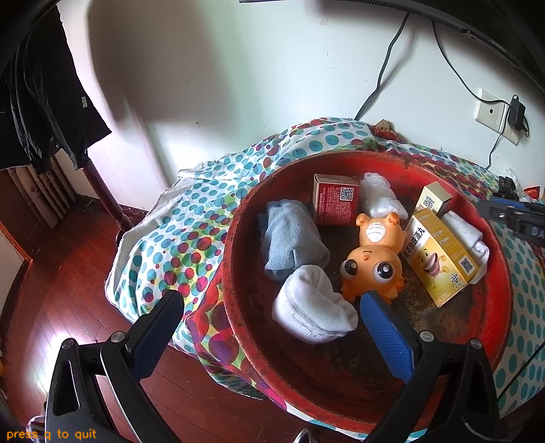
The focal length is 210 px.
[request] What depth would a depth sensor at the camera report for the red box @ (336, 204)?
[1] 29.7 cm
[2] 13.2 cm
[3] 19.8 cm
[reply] 3
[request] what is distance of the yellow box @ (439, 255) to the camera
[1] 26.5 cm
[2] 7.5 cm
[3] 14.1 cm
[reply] 3
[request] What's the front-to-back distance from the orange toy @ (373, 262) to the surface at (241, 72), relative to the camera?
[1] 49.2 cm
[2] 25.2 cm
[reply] 2
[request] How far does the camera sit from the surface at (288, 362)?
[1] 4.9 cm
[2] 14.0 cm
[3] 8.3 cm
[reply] 2
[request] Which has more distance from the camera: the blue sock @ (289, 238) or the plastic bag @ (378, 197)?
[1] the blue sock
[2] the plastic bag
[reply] 2
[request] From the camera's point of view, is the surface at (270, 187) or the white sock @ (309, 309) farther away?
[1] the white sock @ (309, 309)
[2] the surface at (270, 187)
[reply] 2
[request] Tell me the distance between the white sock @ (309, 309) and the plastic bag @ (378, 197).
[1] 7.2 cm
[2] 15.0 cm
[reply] 2
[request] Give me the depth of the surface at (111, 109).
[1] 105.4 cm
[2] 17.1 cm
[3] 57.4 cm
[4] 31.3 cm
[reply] 3
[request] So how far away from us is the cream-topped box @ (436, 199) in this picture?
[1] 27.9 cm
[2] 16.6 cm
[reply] 2
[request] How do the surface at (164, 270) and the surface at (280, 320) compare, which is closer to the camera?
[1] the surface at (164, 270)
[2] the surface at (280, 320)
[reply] 2
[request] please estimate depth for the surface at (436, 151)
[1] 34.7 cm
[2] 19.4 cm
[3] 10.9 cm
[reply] 1
